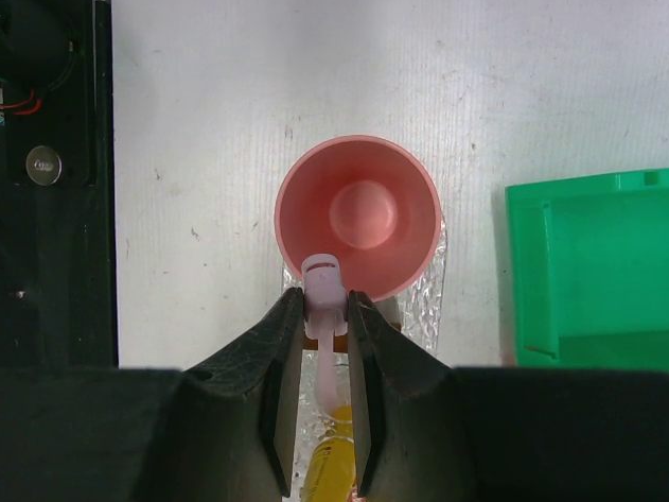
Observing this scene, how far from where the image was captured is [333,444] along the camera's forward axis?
0.795ft

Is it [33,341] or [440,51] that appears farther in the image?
[33,341]

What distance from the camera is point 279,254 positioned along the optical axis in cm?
31.3

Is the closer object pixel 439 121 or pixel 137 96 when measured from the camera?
pixel 439 121

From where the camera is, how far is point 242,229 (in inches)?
12.38

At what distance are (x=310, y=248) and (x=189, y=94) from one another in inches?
6.52

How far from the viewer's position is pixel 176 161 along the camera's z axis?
0.315 meters

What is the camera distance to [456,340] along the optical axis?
305 millimetres

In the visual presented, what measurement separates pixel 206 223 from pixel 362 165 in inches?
5.35

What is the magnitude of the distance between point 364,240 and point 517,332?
11.9cm

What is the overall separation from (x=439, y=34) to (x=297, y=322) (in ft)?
0.828

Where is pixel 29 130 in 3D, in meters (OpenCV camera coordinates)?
(-0.235, -0.093, 0.316)

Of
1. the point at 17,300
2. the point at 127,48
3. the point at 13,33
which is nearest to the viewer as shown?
the point at 13,33

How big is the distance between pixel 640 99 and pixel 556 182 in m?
0.106

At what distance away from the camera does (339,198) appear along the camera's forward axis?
0.297m

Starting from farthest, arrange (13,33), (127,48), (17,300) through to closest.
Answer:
1. (17,300)
2. (127,48)
3. (13,33)

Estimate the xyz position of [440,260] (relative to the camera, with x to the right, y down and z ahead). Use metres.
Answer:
(0.076, 0.007, 0.299)

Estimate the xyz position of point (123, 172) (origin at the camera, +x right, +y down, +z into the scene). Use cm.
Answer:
(-16.4, -6.1, 32.0)

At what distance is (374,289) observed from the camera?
21.2 centimetres

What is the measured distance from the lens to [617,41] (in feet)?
0.893

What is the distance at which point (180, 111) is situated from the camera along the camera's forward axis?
1.018ft

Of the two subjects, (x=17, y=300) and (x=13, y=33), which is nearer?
(x=13, y=33)

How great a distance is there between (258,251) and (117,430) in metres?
0.287
